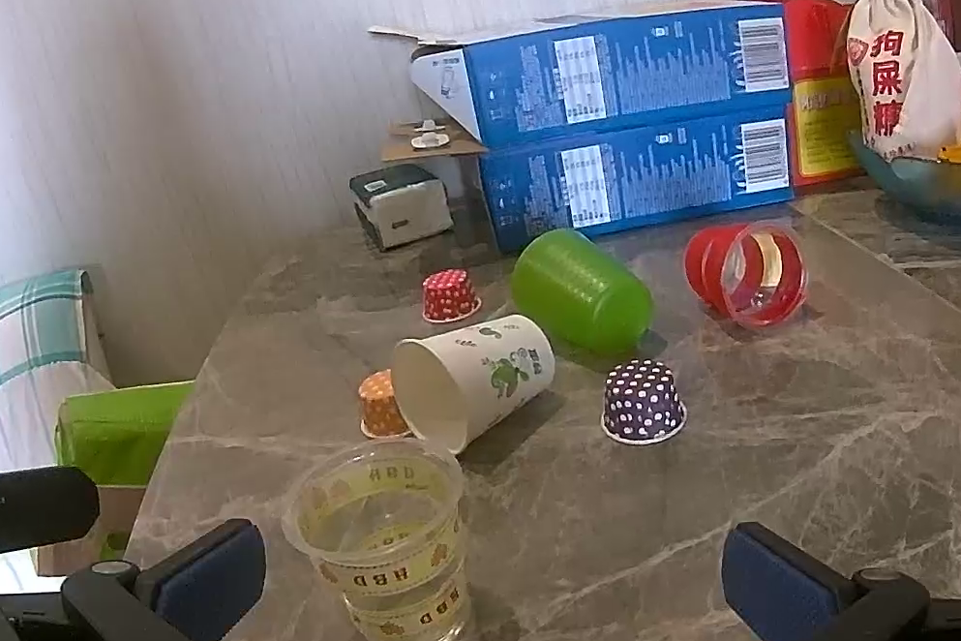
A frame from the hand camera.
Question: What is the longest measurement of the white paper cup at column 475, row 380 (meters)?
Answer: 0.099 m

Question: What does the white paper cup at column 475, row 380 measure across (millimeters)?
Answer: 60 mm

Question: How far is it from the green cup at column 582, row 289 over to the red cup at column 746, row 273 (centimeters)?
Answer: 11.3 cm

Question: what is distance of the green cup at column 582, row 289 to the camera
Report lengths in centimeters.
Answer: 47.1 cm

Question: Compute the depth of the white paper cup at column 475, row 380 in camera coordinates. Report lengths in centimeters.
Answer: 40.2 cm

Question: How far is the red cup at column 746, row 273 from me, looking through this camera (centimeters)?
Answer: 46.3 cm

